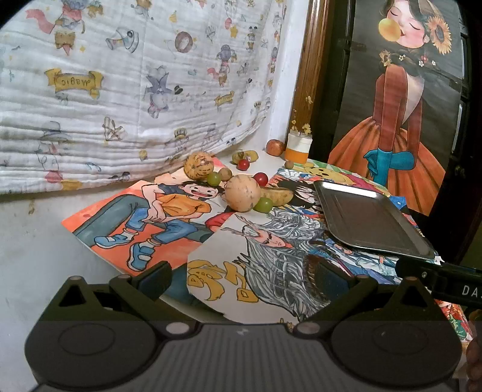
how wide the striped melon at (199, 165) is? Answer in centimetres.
5.8 centimetres

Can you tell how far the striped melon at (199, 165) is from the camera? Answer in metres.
0.386 metres

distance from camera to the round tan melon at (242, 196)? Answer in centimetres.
30.1 centimetres

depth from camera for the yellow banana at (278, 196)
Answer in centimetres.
35.3 centimetres

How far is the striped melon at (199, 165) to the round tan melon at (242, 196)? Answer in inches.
5.1 inches

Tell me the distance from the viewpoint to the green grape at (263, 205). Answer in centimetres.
33.0 centimetres

